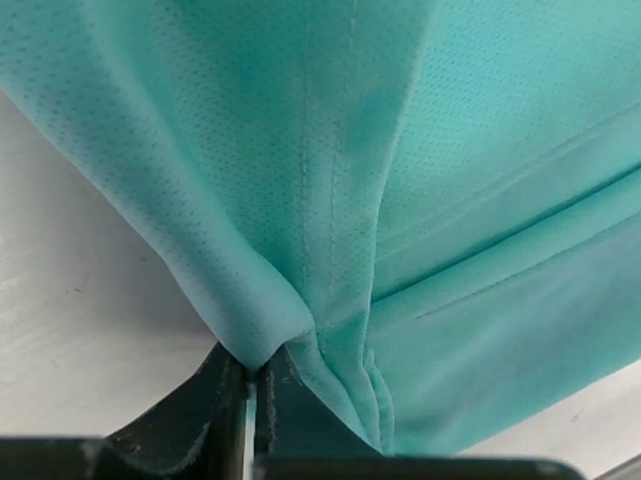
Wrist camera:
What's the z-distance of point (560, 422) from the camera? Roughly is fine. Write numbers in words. eleven inches
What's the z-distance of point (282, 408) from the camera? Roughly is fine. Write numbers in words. four inches
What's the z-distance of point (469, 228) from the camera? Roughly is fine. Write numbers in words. six inches
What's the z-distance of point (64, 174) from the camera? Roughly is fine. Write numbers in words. four inches
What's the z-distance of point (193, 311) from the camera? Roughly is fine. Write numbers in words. five inches
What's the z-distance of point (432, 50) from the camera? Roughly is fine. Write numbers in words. four inches
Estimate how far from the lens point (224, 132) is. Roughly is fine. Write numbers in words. four inches
